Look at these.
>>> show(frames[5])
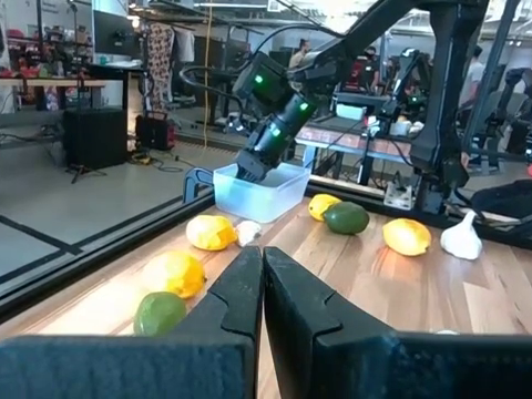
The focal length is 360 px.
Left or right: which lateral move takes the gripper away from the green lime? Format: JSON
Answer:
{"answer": "right"}
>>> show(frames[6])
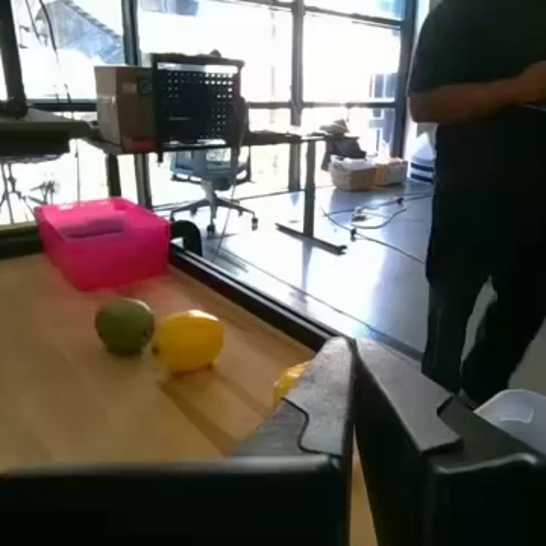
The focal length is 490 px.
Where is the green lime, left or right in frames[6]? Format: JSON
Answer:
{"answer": "left"}
